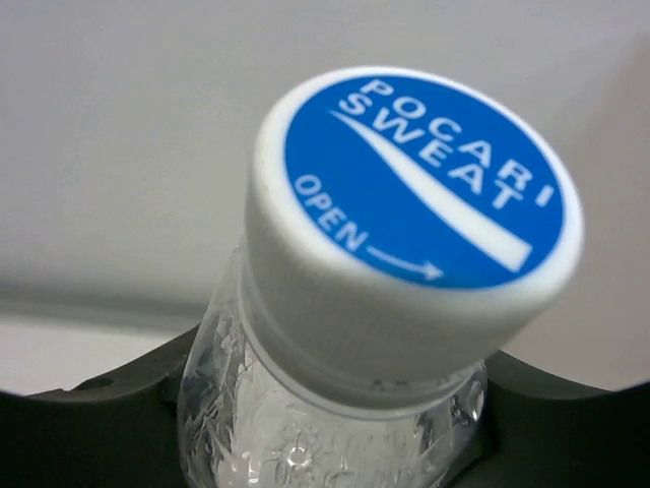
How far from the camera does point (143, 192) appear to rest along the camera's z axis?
56.0cm

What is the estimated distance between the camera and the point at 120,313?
716mm

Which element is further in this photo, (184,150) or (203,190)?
(203,190)

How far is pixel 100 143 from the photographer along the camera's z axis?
50.9cm

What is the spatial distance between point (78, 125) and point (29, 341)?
38.9cm

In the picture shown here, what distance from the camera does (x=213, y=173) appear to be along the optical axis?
1.752 feet

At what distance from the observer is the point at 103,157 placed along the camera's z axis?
52.2cm

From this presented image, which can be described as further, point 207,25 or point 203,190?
point 203,190

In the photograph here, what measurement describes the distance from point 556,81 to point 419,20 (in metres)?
0.168

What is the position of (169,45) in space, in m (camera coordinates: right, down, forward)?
(-0.175, -0.218, 0.425)

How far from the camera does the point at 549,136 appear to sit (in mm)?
478

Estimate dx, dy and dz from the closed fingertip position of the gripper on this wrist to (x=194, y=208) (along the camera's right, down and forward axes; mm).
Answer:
(-197, -80, 428)

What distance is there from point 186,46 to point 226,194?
0.194 metres

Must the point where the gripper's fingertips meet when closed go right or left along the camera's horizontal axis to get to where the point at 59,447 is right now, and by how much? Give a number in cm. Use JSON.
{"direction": "left", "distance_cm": 1.8}

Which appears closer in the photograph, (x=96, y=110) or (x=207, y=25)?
(x=207, y=25)

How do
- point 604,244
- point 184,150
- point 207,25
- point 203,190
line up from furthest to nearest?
1. point 203,190
2. point 184,150
3. point 604,244
4. point 207,25

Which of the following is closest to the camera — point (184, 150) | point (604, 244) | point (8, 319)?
point (604, 244)

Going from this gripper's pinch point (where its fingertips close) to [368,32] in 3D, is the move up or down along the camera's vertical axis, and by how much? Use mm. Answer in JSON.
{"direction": "up", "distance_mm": 245}

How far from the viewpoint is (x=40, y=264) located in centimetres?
66.9

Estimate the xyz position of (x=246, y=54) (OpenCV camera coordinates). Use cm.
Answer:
(-9.3, -21.0, 42.8)

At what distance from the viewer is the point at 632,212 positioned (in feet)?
1.415

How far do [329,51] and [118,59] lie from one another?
23.4cm

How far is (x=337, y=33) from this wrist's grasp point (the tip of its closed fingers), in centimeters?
35.8

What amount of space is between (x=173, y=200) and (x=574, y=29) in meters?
0.524

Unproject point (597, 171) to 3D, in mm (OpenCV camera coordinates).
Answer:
(296, -87, 442)

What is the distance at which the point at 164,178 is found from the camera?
54.2cm

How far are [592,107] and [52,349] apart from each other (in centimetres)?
84.0
